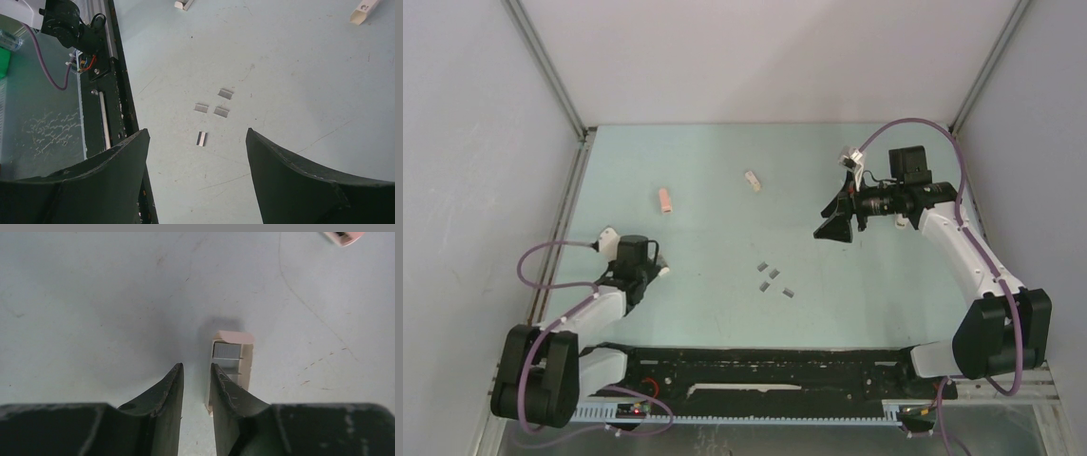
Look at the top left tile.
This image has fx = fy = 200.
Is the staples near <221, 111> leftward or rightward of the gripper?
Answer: right
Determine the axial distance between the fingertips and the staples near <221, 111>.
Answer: approx. 15.4 centimeters
